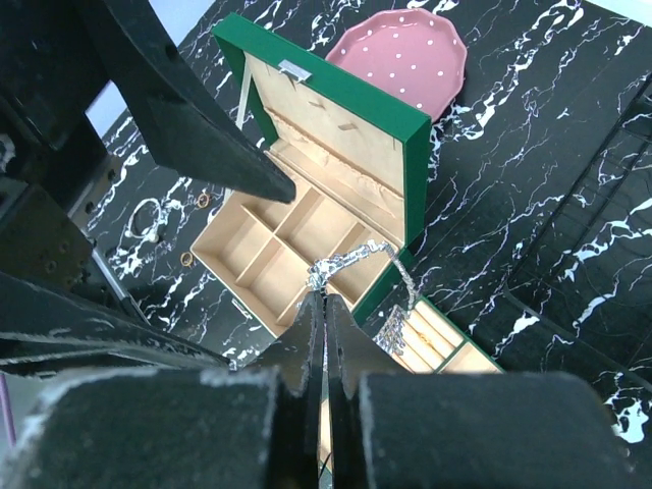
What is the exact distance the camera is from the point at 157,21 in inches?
5.94

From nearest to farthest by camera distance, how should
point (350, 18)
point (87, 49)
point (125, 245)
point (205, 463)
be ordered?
point (205, 463), point (87, 49), point (350, 18), point (125, 245)

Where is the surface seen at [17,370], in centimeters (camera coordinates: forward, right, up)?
(15.2, -12.1, -4.7)

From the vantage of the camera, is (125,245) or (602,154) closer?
(602,154)

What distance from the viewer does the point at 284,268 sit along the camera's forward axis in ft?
1.740

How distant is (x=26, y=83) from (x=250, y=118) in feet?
1.680

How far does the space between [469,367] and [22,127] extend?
0.419 meters

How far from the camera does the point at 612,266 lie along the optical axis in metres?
0.405

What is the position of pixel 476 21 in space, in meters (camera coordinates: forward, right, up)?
(0.520, 0.193, 0.299)

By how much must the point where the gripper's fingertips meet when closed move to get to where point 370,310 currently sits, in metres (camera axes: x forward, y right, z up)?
(0.321, 0.049, -0.053)

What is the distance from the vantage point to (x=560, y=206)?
42.8 centimetres

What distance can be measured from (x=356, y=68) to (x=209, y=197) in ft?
0.936

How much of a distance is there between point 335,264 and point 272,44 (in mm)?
278

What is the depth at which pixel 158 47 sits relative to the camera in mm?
151

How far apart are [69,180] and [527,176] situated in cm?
44.4

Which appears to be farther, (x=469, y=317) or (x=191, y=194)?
(x=191, y=194)

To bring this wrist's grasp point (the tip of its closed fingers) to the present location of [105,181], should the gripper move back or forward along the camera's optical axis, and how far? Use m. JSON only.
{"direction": "forward", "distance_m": 0.037}

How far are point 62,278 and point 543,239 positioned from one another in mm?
438

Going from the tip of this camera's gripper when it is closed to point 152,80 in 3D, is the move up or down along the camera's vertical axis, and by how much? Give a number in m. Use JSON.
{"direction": "up", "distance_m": 0.085}

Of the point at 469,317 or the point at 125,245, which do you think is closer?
the point at 469,317

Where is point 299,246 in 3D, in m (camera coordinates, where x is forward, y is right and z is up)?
(0.530, -0.041, 0.004)

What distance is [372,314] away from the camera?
1.578 ft

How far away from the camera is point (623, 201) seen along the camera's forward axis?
41.5 centimetres

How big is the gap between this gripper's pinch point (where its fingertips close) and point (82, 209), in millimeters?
117

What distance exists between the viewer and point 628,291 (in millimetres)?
396

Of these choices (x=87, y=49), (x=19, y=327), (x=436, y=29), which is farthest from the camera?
(x=436, y=29)

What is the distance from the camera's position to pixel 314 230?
1.732 ft
